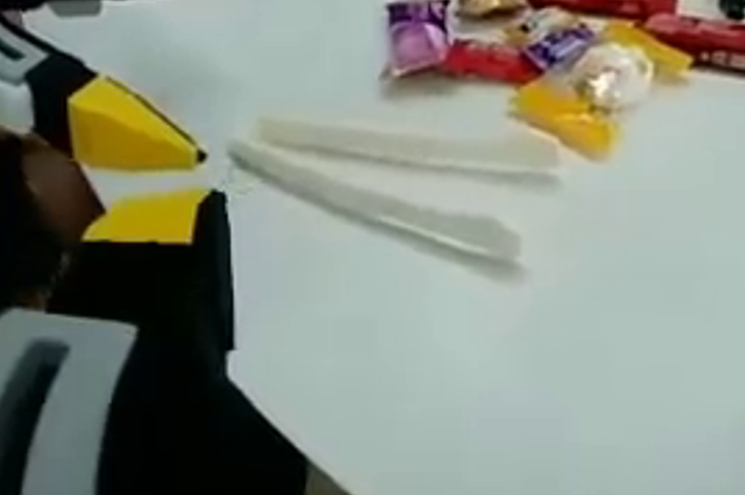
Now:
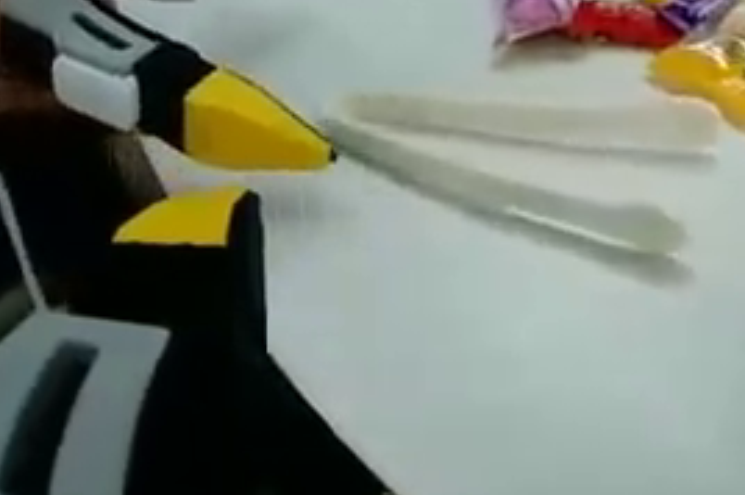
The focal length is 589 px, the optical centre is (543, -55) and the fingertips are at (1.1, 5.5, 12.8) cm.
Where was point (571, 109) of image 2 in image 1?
[442, 137]
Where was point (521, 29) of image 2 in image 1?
[403, 65]
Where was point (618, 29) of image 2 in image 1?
[485, 67]
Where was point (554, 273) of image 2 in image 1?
[415, 271]
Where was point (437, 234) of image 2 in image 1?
[321, 237]
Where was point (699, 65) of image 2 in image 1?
[552, 100]
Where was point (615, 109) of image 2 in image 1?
[479, 138]
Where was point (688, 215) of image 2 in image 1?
[528, 227]
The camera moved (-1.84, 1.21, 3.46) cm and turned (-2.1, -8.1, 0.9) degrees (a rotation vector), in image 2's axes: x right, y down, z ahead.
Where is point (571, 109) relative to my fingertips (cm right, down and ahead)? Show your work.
In image 1: (442, 137)
Lens distortion: too large to triangulate
Depth ~ 19.8 cm
Right of the camera ~ 1.0 cm
Down from the camera ~ 5.7 cm
From the fingertips = (right, down, depth) - fingertips = (1.0, 5.7, 19.8) - (1.1, 5.5, 12.8) = (-0.1, 0.2, 7.0) cm
Is that point where the fingertips would close? no
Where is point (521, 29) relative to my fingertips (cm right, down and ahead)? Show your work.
In image 1: (403, 65)
Lens distortion: too large to triangulate
Depth ~ 24.8 cm
Right of the camera = (x - centre x) * depth / focal length = (521 - 543) * 24.8 / 589 = -0.9 cm
Down from the camera = (y - centre y) * depth / focal length = (29 - (-55)) * 24.8 / 589 = 3.5 cm
From the fingertips = (right, down, depth) - fingertips = (-0.9, 3.5, 24.8) - (1.1, 5.5, 12.8) = (-2.0, -2.0, 12.0) cm
Is that point where the fingertips would close? no
